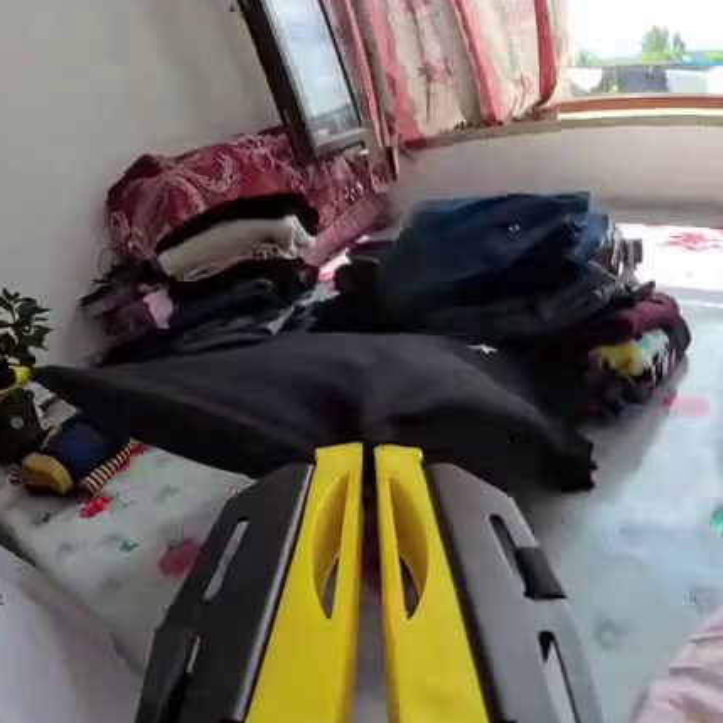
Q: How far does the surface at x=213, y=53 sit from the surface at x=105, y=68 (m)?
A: 0.583
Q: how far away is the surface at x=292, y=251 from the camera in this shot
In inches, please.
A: 45.3
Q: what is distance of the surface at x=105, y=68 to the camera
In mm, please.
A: 1665
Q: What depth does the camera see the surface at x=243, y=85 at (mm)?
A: 2202
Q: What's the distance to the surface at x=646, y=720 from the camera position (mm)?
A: 272
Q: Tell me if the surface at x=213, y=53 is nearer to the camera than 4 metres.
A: yep
